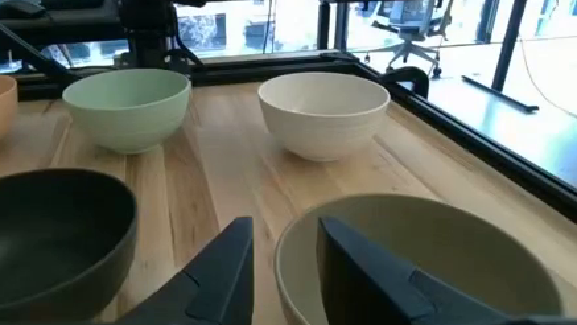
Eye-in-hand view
farther one between the point at (273,309) and the point at (515,20) = point at (515,20)
estimated depth of the point at (526,286) (centimetres) = 25.3
sensor-to-point at (536,272) distance (centimetres) = 25.0
proximity winner the point at (75,280) vs the point at (453,143) = point at (75,280)
straight-line distance the point at (536,272) to the point at (515,20) (centimetres) = 330.9
the point at (305,300) distance to camera (centimetres) = 28.5
